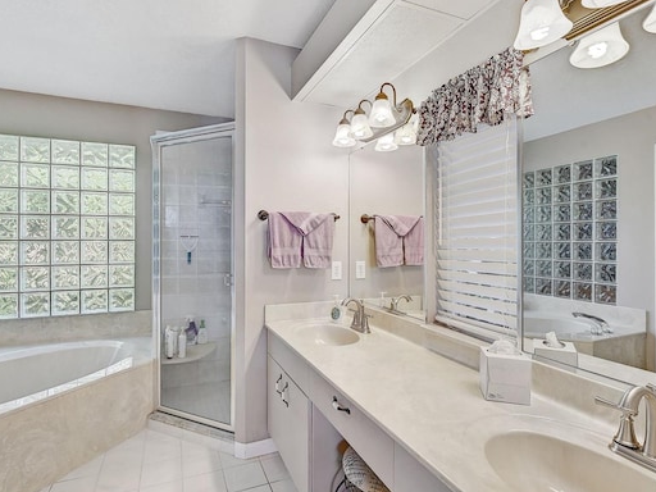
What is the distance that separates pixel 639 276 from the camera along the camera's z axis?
957 mm

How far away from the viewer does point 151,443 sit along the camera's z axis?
224 centimetres

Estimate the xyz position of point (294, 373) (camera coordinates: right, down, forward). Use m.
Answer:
(-0.17, 0.62, 1.72)

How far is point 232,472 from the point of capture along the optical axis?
196 centimetres

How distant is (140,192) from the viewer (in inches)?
121

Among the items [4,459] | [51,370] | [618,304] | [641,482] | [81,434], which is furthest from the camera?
[51,370]

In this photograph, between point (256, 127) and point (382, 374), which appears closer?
point (382, 374)

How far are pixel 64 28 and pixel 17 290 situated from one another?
6.62 feet

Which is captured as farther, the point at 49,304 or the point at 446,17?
the point at 49,304

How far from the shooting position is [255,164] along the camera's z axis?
210 centimetres

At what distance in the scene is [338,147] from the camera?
235 cm

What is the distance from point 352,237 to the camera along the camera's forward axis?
7.65 feet

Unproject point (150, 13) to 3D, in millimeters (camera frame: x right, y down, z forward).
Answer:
(-966, -1264, 1846)

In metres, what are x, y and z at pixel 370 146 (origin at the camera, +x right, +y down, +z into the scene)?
(0.27, -0.63, 2.22)

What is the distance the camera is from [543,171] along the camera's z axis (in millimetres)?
1231

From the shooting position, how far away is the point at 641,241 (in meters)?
0.95

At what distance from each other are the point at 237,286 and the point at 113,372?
1062 mm

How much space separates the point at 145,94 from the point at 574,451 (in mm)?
3381

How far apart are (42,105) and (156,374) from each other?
2.38 m

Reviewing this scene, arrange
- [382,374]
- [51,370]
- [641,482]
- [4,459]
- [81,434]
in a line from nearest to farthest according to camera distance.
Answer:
[641,482], [382,374], [4,459], [81,434], [51,370]

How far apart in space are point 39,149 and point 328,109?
7.89 feet

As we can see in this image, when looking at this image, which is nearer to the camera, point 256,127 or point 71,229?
point 256,127

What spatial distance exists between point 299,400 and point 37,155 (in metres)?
2.88
